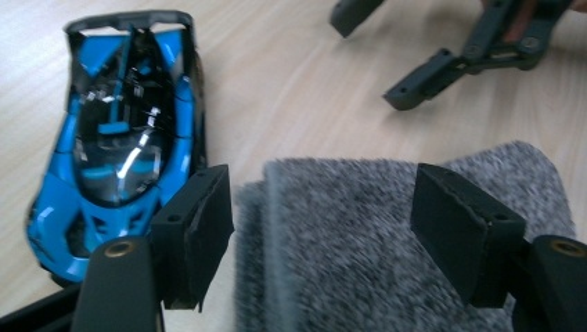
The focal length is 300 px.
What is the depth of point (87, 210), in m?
0.122
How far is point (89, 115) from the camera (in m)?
0.138
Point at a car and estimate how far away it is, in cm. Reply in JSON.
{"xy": [129, 154], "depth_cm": 13.1}
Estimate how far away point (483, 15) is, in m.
0.152
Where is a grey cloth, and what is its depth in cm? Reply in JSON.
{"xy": [339, 273], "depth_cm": 12.5}
